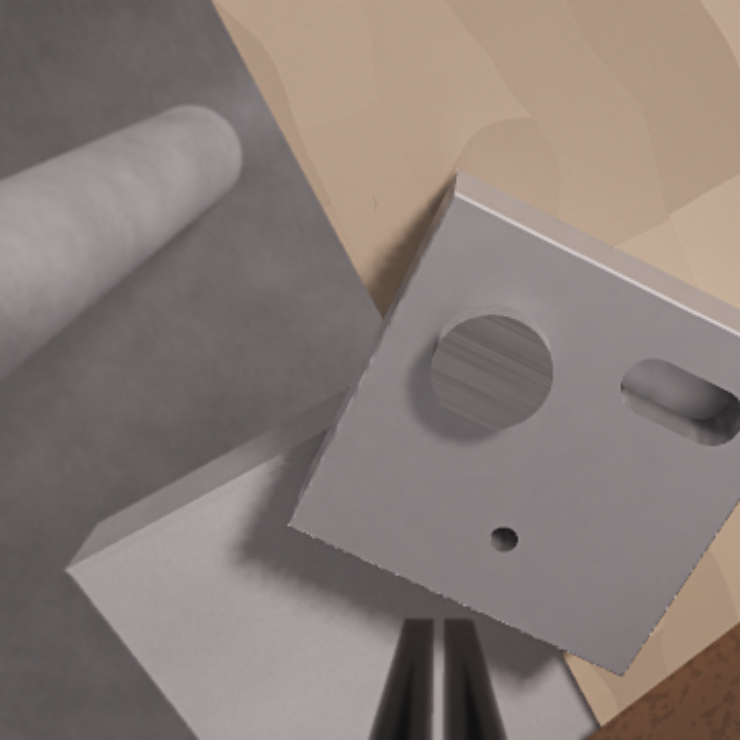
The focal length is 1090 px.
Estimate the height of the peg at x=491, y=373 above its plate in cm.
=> 0.7 centimeters.
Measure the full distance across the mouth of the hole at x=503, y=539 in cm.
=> 0.6 centimeters.
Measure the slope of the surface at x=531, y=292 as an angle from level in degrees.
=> 0°.
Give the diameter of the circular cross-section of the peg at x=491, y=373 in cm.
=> 2.3 centimeters.
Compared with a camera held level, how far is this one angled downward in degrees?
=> 69°.
